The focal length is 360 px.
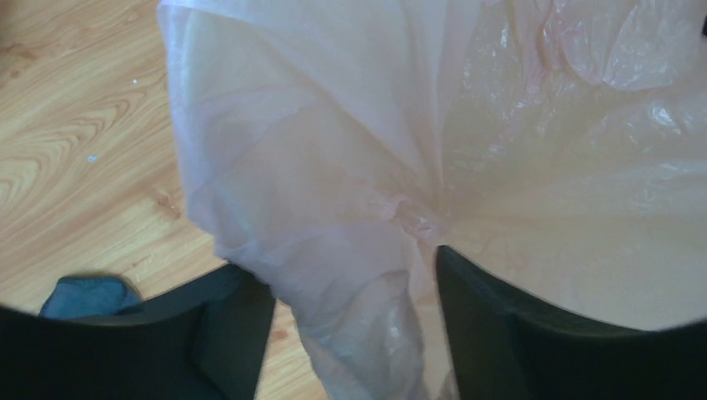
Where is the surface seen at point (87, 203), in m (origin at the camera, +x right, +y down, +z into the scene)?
(-0.260, 0.000, 0.339)

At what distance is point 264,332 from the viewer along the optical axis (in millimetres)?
131

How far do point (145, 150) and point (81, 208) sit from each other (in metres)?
0.08

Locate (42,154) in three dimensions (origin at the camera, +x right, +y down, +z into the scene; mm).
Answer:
(-294, -46, 330)

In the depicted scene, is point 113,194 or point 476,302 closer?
point 476,302

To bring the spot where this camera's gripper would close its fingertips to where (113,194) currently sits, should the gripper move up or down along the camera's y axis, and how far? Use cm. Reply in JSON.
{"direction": "up", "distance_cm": 2.7}

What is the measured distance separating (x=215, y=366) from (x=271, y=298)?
4.9cm

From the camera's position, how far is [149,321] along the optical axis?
0.06 meters

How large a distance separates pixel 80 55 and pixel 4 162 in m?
0.12

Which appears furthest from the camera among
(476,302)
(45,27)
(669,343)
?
(45,27)

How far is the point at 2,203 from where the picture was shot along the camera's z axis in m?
0.33

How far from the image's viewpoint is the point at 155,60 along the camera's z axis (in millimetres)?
325

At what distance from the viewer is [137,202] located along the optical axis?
13.47 inches

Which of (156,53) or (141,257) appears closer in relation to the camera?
(156,53)

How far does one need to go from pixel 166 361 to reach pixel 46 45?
0.39 metres

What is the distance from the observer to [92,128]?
1.083 ft

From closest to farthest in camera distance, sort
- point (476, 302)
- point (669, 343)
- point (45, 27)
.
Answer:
point (669, 343)
point (476, 302)
point (45, 27)

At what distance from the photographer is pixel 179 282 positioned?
356 millimetres

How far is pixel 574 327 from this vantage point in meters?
0.07

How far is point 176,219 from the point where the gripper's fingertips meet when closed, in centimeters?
26.5

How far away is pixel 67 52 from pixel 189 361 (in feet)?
1.23

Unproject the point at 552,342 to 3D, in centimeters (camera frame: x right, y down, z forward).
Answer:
(3.4, 2.4, 6.2)

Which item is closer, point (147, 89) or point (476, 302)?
point (476, 302)

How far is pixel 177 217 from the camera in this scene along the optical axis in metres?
0.35

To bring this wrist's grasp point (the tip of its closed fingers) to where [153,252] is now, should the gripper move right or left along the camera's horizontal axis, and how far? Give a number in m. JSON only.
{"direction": "left", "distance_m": 0.201}

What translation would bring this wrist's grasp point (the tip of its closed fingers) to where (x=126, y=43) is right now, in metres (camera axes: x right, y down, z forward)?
(-0.211, -0.163, 0.173)

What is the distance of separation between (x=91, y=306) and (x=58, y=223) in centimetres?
8.5
